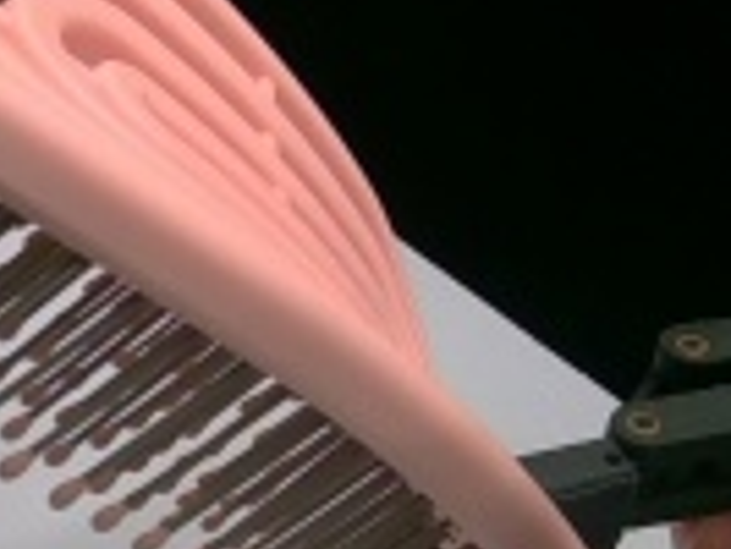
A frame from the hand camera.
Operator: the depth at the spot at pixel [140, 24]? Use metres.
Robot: 0.123 metres
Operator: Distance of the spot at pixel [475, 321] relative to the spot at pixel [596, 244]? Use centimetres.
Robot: 79.6 centimetres
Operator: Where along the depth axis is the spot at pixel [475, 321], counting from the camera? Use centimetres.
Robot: 55.1 centimetres
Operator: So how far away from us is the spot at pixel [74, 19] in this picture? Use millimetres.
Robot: 112 millimetres
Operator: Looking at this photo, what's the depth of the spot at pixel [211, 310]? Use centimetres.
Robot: 8.6 centimetres
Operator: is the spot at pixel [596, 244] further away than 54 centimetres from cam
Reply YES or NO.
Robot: YES
